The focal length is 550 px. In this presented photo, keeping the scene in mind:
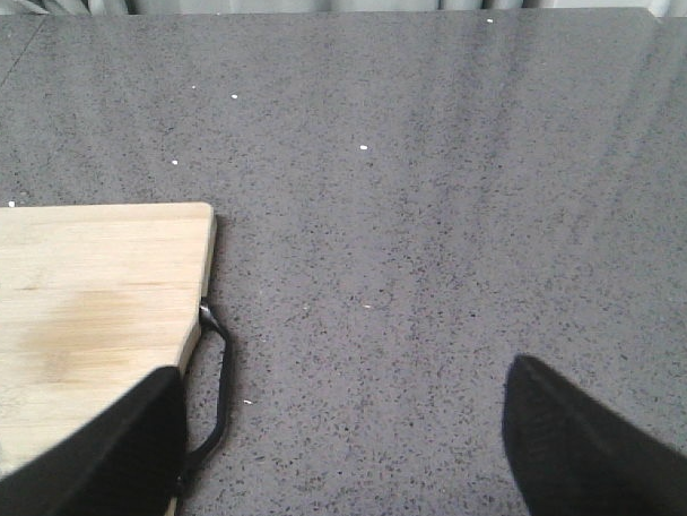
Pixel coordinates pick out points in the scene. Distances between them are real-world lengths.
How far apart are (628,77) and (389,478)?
454 millimetres

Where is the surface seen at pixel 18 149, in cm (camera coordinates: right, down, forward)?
(-26.3, -8.8, 45.5)

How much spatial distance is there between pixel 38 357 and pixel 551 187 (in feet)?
1.200

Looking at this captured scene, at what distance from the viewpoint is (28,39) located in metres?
0.573

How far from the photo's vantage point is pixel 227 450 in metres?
0.293

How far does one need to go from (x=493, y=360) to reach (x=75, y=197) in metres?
0.321

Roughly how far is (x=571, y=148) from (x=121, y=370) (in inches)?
14.91

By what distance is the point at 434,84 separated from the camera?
0.524m

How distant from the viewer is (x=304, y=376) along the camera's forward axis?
32.1 centimetres

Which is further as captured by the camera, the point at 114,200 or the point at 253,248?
the point at 114,200

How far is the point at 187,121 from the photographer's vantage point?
48.4 centimetres

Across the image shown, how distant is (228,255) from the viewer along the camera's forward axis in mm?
382

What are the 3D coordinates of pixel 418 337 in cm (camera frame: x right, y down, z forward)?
(4.6, 4.9, 33.8)

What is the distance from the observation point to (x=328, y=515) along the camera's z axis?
0.272 m

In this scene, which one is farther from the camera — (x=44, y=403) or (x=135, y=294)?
(x=135, y=294)

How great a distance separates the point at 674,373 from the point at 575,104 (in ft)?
0.898

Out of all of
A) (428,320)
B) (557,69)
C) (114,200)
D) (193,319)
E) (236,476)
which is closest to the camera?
(236,476)

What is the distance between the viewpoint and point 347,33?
0.588 metres

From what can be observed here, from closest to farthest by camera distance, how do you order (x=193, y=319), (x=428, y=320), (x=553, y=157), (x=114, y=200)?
(x=193, y=319) → (x=428, y=320) → (x=114, y=200) → (x=553, y=157)

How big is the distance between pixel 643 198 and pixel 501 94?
0.163 metres

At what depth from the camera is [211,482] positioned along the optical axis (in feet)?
0.926

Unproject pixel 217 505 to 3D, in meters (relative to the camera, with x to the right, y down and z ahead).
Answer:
(-0.062, 0.121, 0.275)

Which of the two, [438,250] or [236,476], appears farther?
[438,250]
